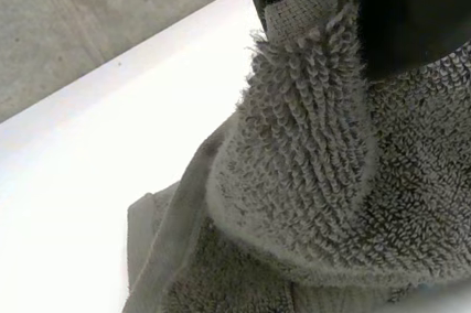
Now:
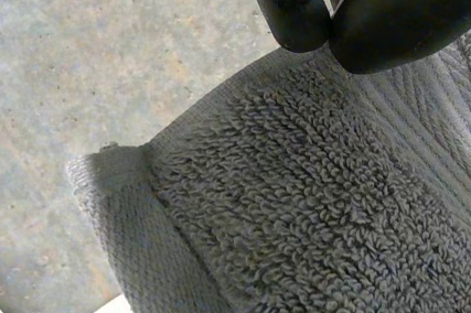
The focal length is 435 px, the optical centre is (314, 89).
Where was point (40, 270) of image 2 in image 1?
out of view
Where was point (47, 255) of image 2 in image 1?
out of view
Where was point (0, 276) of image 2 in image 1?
out of view
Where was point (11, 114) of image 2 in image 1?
out of view
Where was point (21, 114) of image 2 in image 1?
out of view
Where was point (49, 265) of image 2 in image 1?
out of view
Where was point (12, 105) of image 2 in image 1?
out of view
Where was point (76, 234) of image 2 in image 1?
out of view
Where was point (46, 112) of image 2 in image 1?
out of view
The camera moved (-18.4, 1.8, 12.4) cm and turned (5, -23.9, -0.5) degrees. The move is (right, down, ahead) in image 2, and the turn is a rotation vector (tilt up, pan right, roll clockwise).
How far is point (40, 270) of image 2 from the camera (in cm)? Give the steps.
Match in image 1: out of view, so can't triangulate
Depth ~ 48.4 cm
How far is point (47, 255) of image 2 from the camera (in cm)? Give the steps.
Match in image 1: out of view, so can't triangulate
Depth ~ 48.6 cm
